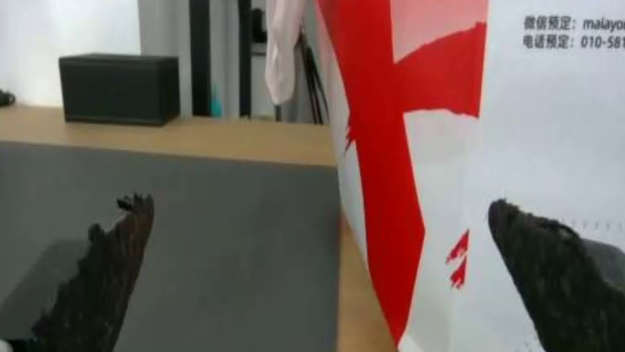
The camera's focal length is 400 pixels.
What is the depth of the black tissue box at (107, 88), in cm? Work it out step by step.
Physical size ~ 22.7 cm
Edges: (62, 86), (179, 92)
Size in the image = sqrt((179 - 62)**2 + (92 - 86)**2) = 117 px
Distance = focal length * physical size / size in the image = 400 * 22.7 / 117 = 77.6 cm
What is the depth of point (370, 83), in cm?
22.5
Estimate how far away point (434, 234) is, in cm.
21.9
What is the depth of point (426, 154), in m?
0.211
